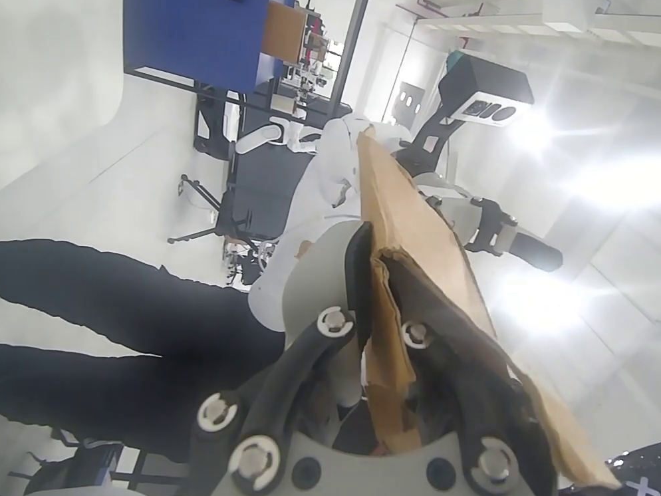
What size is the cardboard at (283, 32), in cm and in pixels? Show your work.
Actual size ≈ 8.5 cm
Edges: (280, 58), (288, 7)
Apparent size = sqrt((288 - 280)^2 + (58 - 7)^2) = 52 px
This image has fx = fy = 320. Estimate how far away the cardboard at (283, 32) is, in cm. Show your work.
Distance = focal length * actual size / apparent size = 320 * 8.5 / 52 = 52.3 cm
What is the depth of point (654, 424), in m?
3.66
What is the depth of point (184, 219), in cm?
308.8
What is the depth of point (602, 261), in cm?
484.5
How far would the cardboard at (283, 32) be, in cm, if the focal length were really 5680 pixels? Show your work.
Distance = focal length * actual size / apparent size = 5680 * 8.5 / 52 = 928.5 cm
